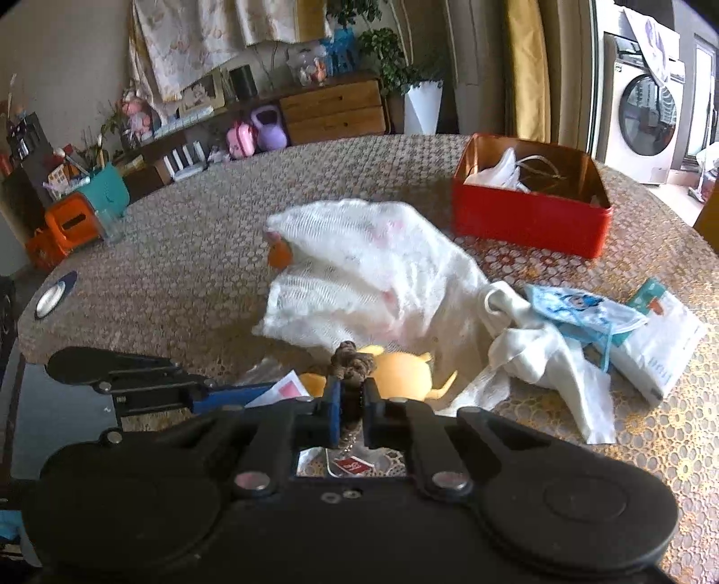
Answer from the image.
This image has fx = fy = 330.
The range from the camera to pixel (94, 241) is 0.629 m.
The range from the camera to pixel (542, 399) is 0.214 m.
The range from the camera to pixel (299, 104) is 1.435 m.
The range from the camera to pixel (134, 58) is 1.251 m.
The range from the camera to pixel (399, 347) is 0.261 m.
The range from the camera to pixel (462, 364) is 0.239 m.
